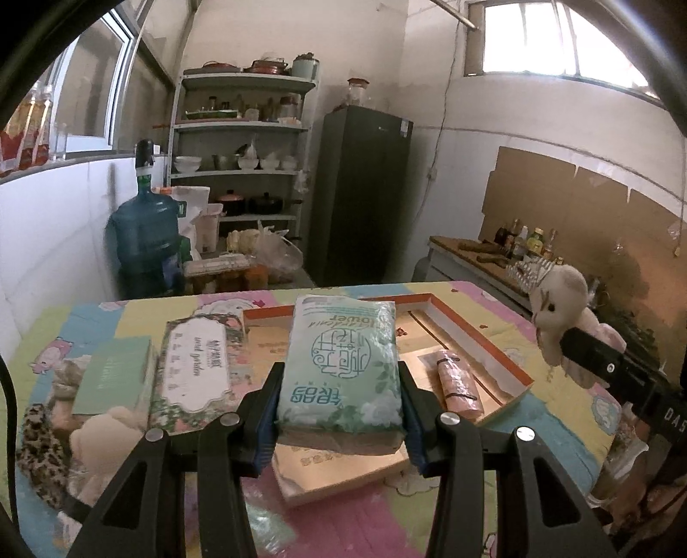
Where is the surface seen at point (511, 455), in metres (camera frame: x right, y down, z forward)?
(0.053, 0.048, 0.058)

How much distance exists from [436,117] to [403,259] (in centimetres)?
128.7

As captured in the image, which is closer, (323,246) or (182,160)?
(182,160)

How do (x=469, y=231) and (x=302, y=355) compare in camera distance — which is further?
(x=469, y=231)

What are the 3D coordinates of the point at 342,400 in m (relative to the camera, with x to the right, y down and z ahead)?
(0.001, 0.037, 0.092)

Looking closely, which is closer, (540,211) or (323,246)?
(540,211)

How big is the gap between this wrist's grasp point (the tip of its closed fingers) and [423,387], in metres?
0.184

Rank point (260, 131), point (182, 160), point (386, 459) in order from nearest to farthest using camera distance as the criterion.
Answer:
point (386, 459) → point (182, 160) → point (260, 131)

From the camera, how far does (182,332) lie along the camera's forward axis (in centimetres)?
21.6

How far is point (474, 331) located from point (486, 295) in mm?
255

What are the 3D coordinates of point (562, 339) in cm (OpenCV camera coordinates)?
(12.9, 2.3, 11.2)

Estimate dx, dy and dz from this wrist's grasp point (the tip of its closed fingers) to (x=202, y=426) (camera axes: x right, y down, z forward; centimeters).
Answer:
(-9.2, 5.0, 1.2)

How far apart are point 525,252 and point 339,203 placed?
1.282 meters

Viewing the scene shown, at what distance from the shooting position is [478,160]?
1.422 meters

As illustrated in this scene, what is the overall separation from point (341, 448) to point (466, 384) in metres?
0.221

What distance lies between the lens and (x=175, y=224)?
0.789 meters

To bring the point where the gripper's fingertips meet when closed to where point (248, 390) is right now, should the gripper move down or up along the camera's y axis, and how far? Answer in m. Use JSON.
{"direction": "down", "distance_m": 0.035}

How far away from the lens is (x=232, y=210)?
173.2 cm

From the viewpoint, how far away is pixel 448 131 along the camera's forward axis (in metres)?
1.584

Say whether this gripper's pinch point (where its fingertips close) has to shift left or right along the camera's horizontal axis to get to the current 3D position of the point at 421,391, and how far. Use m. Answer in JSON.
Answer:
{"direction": "right", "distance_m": 0.031}

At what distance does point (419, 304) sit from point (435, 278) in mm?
932

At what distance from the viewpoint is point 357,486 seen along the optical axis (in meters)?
0.162

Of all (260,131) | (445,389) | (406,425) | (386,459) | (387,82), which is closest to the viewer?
(406,425)

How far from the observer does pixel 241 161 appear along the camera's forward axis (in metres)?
1.568

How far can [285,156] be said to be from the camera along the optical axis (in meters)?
1.755

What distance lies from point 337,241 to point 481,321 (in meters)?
1.621

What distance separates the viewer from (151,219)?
0.688m
